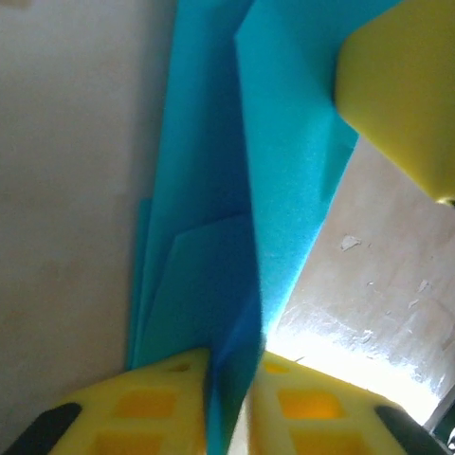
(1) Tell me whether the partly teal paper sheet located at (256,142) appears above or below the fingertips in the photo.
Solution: above
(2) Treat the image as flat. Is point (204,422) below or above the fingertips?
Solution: below
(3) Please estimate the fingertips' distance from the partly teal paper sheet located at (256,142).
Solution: 5.5 cm
